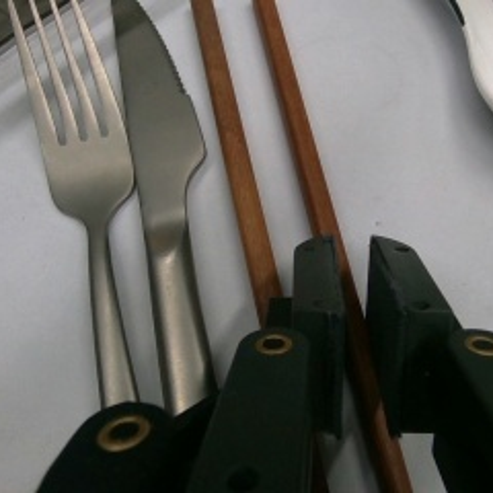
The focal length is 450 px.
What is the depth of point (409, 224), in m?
0.127
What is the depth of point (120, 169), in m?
0.127
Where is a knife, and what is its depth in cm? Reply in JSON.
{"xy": [169, 148], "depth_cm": 13.1}
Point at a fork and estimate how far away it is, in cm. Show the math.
Location: (87, 150)
Edges: (55, 204), (131, 186)
Size in pixels = √((131 - 55)² + (204 - 186)²) = 78 px
Physical size ≈ 2.1 cm
Depth = focal length · physical size / size in pixels = 450 · 2.1 / 78 = 12.1 cm
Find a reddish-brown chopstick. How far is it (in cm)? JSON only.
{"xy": [229, 122], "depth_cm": 13.5}
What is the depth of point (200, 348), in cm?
10.4
